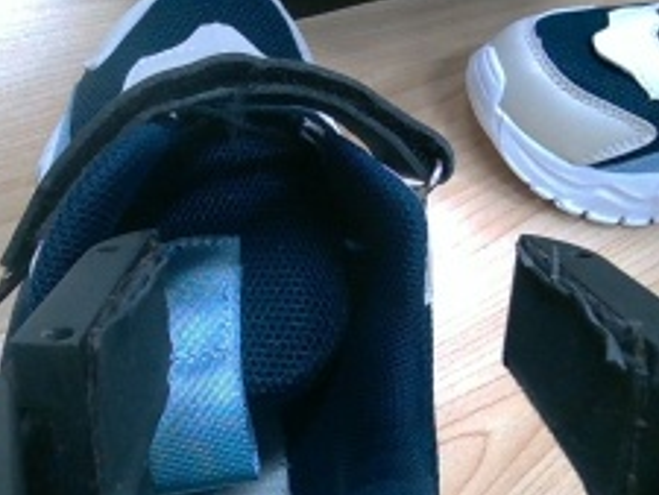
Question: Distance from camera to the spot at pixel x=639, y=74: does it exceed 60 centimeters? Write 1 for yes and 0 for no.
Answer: 0

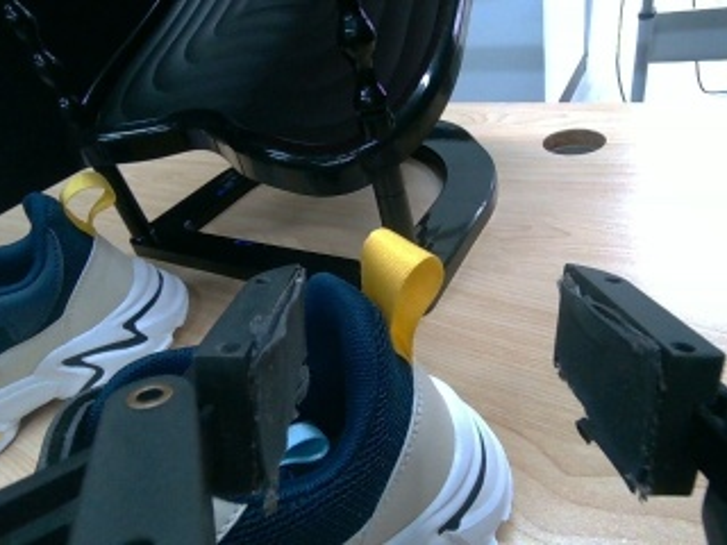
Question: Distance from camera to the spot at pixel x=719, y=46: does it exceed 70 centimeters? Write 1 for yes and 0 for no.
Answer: 1

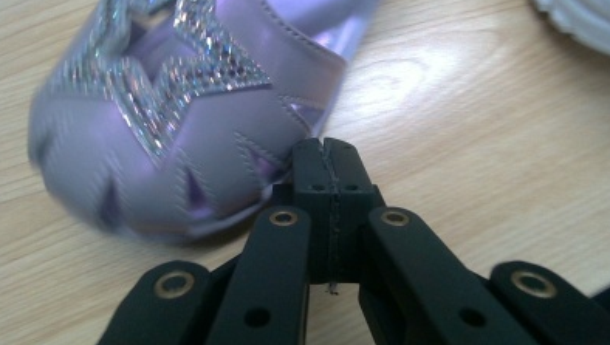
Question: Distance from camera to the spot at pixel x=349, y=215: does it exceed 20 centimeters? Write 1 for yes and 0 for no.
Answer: 0

